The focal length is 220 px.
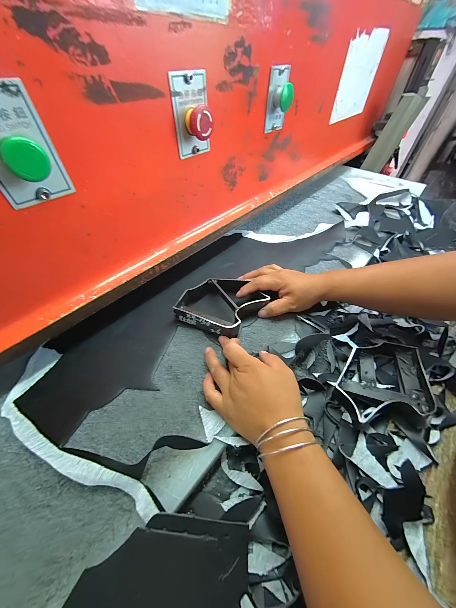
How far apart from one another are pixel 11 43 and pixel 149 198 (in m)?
0.171

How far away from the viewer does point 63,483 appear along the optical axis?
0.761ft

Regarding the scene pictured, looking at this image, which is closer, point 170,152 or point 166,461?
point 166,461

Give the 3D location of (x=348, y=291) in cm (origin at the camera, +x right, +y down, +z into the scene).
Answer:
(18.8, -2.0, 34.5)

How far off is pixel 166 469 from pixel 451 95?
230.3 cm

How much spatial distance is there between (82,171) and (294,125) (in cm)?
46.5

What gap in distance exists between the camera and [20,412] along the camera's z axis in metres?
0.271

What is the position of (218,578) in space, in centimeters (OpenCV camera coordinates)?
(-0.8, 24.5, 19.7)

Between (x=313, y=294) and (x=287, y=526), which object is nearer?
(x=287, y=526)

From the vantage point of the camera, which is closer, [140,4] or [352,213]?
[140,4]

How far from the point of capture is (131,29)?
218 millimetres

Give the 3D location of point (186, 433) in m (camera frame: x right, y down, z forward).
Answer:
(-0.050, 0.154, 0.264)

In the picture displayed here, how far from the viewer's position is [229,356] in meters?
0.278

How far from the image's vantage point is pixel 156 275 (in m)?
0.376

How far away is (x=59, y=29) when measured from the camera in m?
0.185

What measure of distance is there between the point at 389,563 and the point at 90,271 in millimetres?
412

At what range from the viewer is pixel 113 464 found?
229 millimetres

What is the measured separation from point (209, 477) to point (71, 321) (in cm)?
27.0

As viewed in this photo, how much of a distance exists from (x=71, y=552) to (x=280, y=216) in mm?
685

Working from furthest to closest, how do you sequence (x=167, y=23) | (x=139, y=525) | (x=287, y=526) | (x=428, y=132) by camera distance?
(x=428, y=132)
(x=167, y=23)
(x=139, y=525)
(x=287, y=526)

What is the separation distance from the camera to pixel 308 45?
1.320 feet

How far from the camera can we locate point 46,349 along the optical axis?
0.326 metres

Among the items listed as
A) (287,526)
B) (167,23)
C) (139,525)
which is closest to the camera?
(287,526)
